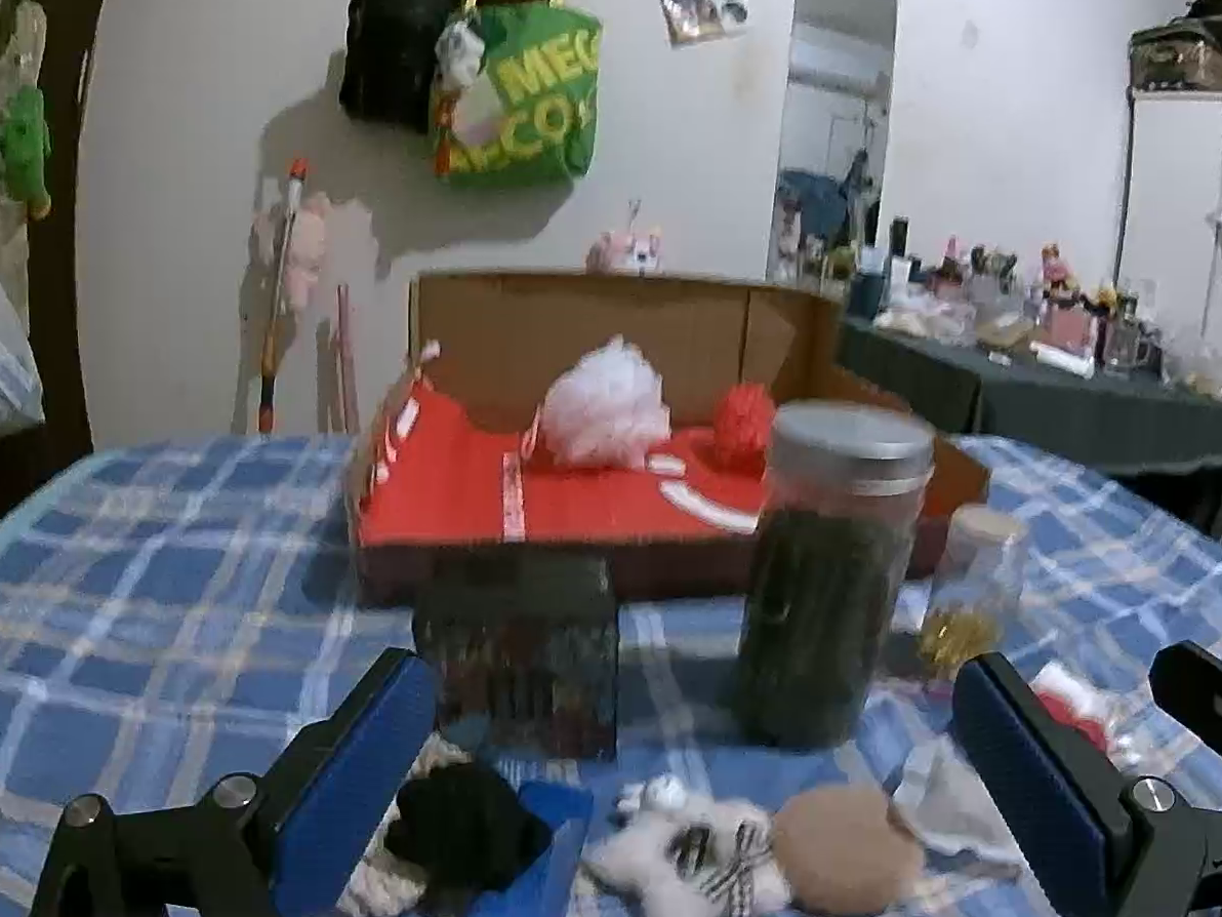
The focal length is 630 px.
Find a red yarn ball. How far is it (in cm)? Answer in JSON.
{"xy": [743, 421], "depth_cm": 49.3}
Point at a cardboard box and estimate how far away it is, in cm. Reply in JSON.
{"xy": [503, 328], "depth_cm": 49.6}
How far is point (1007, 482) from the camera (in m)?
0.534
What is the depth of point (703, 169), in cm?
131.8
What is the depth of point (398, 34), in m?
0.848
